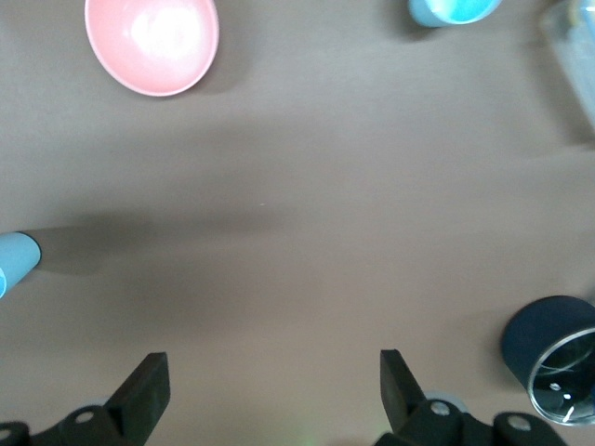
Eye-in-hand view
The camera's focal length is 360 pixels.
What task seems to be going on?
The gripper seems to be picking up or sorting tableware, though it isn't holding anything yet.

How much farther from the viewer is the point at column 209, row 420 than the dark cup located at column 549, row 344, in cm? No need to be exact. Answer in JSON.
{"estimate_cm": 14}

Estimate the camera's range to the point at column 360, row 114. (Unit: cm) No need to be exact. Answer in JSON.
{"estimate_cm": 45}

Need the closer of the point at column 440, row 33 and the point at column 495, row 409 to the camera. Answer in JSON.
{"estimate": "point at column 440, row 33"}

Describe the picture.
A gripper's two black fingers reach over a plain greyish-beige surface with a pink bowl, light blue cup-like items, a dark cup on its side and a clear object at the edge.

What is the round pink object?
It looks like a pink bowl.

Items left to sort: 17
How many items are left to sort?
17 items

